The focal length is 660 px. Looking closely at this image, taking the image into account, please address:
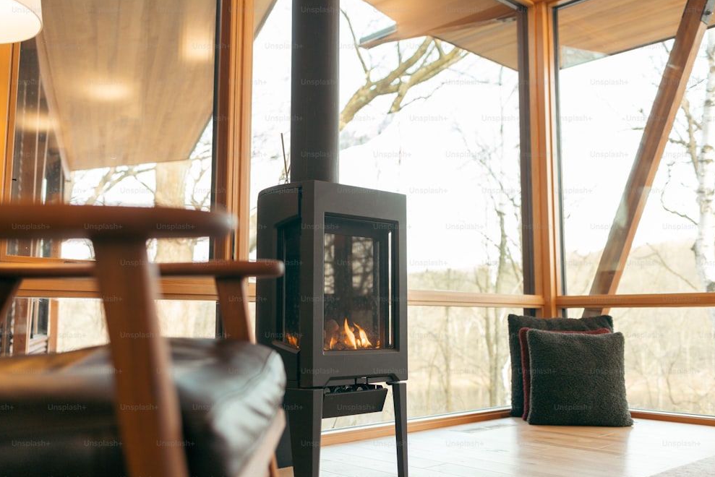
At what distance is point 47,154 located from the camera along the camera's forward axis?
2455 mm

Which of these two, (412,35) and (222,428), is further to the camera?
(412,35)

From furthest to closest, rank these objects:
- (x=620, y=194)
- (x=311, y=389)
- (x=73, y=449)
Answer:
(x=620, y=194), (x=311, y=389), (x=73, y=449)

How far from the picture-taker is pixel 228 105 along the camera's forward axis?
9.63 ft

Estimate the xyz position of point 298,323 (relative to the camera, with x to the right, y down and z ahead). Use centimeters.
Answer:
(-20, 29, 226)

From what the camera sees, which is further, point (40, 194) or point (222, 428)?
point (40, 194)

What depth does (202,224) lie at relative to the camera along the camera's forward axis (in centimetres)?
71

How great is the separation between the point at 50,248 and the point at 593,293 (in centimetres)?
316

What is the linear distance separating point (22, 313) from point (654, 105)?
142 inches

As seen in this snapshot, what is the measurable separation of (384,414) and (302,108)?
1.68 m

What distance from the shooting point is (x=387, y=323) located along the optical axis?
7.95 feet

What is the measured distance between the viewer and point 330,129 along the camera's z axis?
7.97ft

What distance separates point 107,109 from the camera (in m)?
2.63

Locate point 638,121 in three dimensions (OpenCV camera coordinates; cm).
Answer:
(174, -72, 413)

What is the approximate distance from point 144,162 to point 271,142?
623 millimetres

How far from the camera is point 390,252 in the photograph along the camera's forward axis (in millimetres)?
2483

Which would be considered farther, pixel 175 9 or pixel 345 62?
pixel 345 62

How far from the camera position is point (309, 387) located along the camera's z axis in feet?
7.07

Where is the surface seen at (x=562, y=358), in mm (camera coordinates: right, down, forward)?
(1081, 632, 3513)

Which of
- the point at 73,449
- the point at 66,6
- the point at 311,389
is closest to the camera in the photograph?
the point at 73,449

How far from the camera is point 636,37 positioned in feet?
13.8

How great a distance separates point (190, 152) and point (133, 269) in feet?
7.36

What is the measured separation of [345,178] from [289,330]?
125 centimetres
